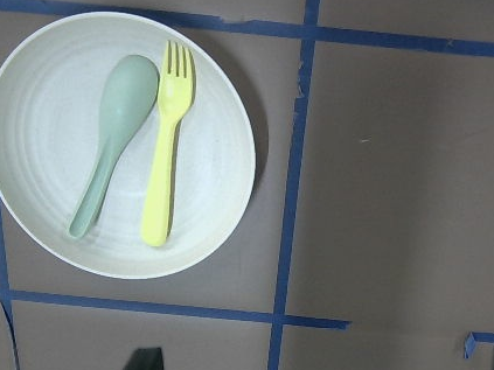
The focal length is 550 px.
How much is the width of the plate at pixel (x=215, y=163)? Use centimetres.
19.8 centimetres.

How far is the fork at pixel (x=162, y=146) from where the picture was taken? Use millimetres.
409 millimetres.

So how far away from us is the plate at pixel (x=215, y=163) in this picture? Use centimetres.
42.4 centimetres.

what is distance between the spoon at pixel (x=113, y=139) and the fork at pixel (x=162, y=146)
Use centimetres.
3.6 centimetres.

